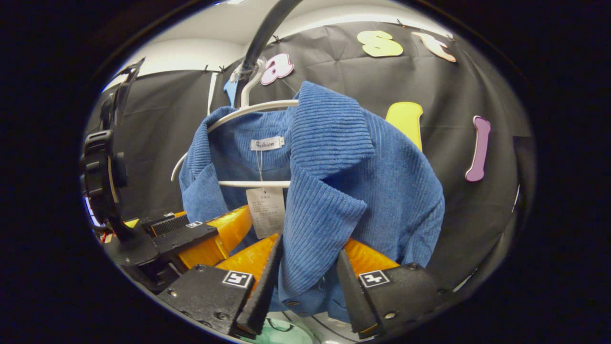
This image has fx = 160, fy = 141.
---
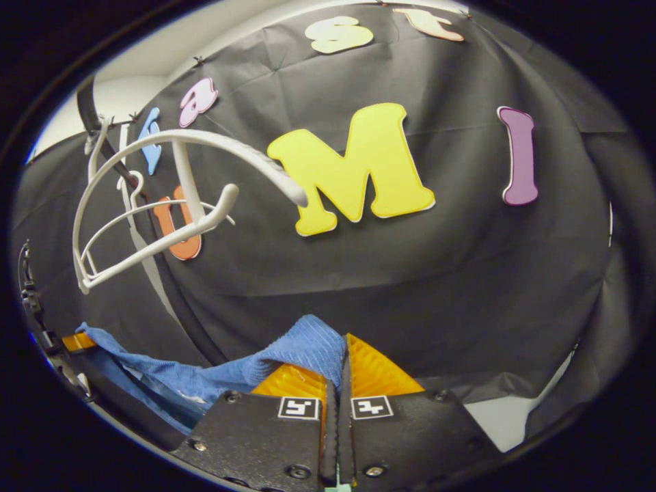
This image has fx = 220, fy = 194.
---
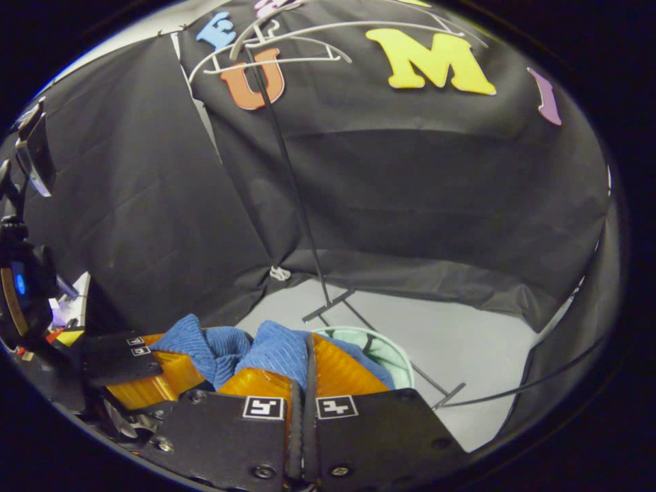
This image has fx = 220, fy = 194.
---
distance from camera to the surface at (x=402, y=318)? 90.9 cm
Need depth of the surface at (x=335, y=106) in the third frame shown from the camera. 58.2 cm
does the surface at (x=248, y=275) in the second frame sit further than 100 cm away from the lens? no
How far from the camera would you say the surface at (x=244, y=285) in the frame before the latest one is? 66.0 cm
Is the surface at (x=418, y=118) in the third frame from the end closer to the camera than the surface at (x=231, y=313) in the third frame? yes
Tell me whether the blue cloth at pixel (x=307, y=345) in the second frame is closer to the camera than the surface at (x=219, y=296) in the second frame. yes
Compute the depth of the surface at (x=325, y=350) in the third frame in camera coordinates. 11.5 cm
